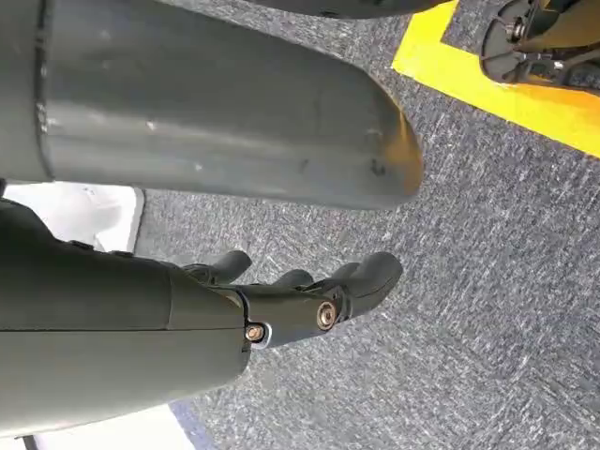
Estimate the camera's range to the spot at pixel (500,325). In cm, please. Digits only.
53.3
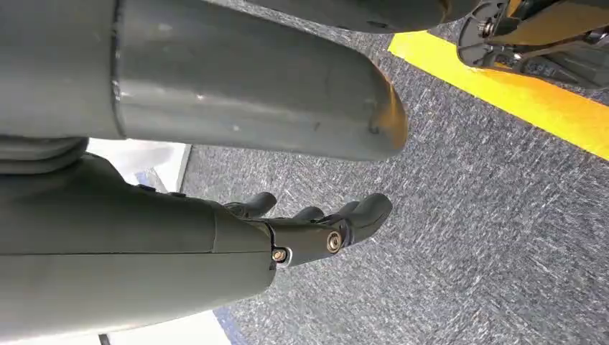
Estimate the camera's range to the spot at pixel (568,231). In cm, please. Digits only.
43.0
